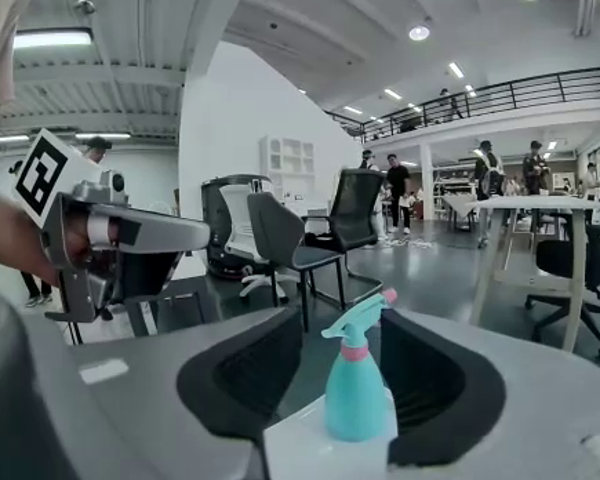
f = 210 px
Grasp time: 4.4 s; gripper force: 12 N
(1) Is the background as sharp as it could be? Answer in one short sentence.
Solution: No, the people and things in the background look soft and lack fine detail.
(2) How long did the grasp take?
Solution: 4.4 s
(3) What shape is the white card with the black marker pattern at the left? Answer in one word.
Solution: Square
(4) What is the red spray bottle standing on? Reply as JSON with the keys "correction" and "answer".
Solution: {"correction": "The spray bottle is teal, not red.", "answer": "a white block-like object"}
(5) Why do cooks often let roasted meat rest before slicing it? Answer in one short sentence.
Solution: Resting helps the meat keep more of its juices when it is cut.
(6) The point at (160, 124) and the spray bottle @ (360, 395): distance? I need it in m.
Solution: 5.02 meters.
